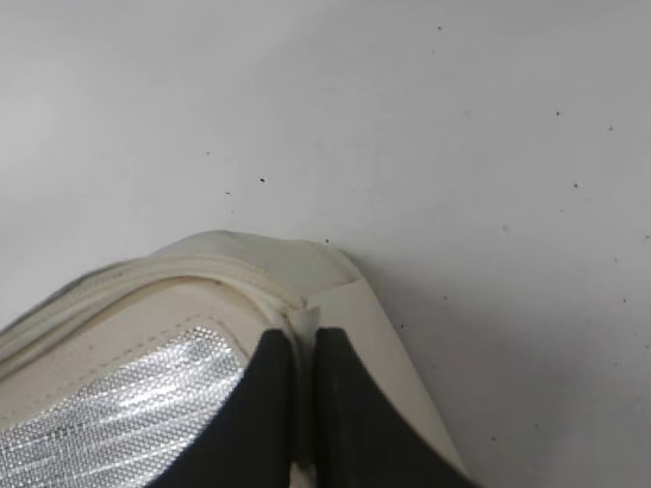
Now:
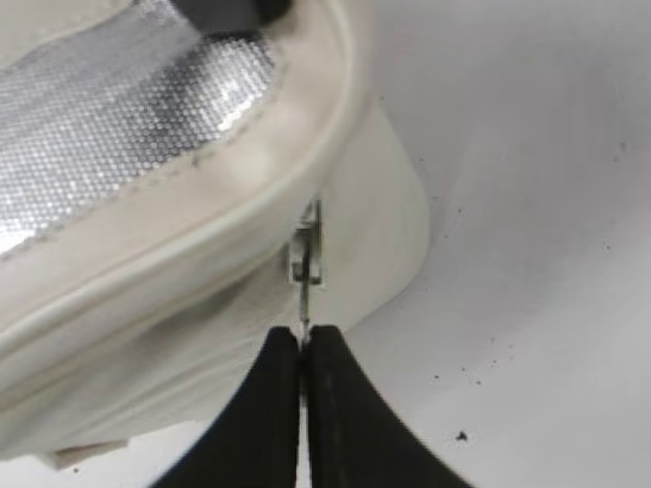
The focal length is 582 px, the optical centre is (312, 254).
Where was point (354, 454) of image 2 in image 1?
on the gripper
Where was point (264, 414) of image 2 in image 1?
on the gripper
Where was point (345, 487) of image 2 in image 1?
on the gripper
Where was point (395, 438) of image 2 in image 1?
on the gripper
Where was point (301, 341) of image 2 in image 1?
on the gripper
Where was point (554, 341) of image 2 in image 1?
out of view
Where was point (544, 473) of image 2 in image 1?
out of view
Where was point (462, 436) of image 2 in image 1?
out of view
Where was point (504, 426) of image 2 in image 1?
out of view
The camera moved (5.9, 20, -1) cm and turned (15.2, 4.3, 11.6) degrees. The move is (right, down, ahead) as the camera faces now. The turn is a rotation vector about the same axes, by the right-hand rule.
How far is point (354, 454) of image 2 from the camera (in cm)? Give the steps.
Same point in image 1: it moves with the camera, so can't triangulate
Depth by eye ≈ 7.5 cm
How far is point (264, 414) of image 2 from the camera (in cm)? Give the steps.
Same point in image 1: it moves with the camera, so can't triangulate
Depth by eye ≈ 8.5 cm
